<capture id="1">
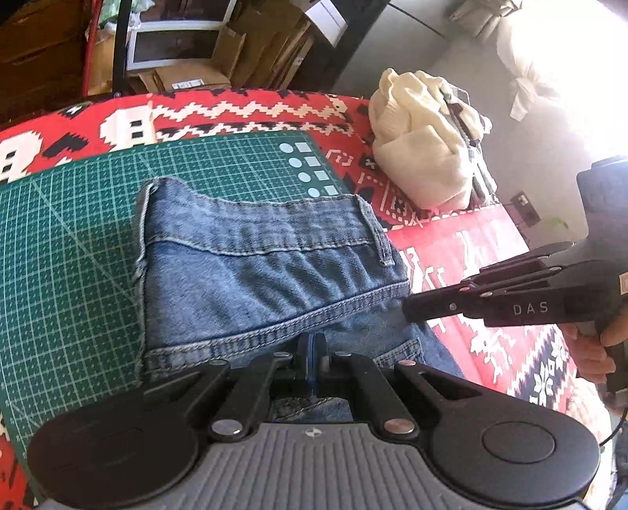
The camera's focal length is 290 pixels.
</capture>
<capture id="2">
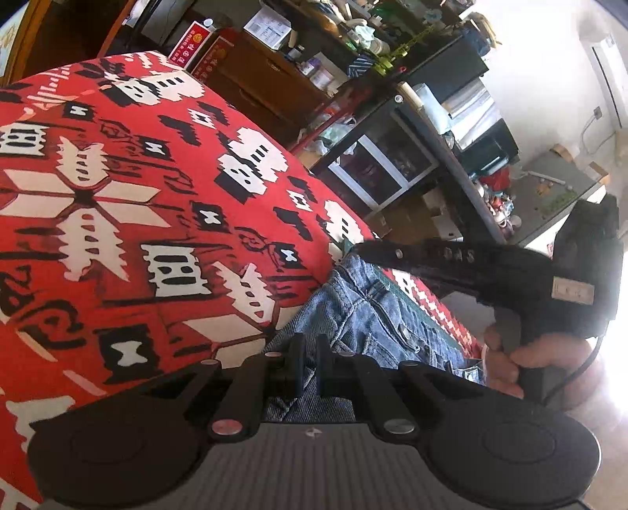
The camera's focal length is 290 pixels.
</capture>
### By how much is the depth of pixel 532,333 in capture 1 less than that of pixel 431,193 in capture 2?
1.157 m

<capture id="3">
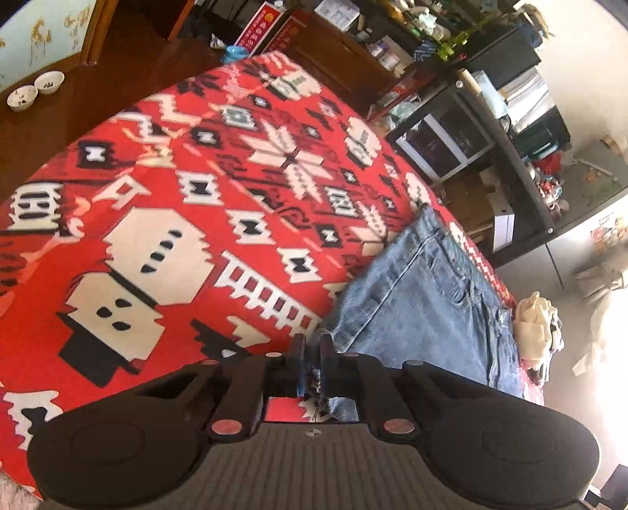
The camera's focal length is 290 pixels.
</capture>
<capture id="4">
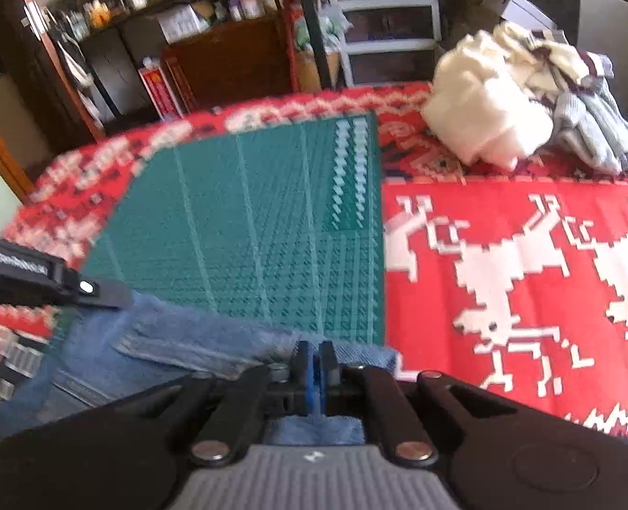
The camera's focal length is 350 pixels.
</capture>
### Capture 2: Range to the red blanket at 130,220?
0.132 m

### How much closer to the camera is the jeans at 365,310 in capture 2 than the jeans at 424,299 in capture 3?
0.051 m

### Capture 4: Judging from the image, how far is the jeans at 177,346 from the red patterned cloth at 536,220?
0.274 m

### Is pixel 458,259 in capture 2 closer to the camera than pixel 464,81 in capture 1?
yes

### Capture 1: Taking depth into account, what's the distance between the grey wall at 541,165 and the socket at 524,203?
0.218 m

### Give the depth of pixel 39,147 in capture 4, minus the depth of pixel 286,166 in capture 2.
1.721 m

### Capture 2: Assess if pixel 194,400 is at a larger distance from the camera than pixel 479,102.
no

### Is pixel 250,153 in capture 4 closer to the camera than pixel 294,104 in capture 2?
yes

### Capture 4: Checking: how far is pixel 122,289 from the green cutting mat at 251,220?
0.124 m

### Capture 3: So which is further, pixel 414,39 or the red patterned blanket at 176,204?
pixel 414,39

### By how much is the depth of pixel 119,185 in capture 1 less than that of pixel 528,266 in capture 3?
1.203 m

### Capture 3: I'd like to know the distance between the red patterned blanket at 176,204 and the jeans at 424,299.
0.243 m

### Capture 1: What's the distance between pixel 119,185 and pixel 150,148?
0.046 m

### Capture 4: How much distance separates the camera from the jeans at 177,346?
0.191 m

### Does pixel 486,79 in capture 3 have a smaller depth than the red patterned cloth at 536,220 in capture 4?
no

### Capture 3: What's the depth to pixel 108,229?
0.130 m

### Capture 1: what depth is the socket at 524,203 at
1.129 m

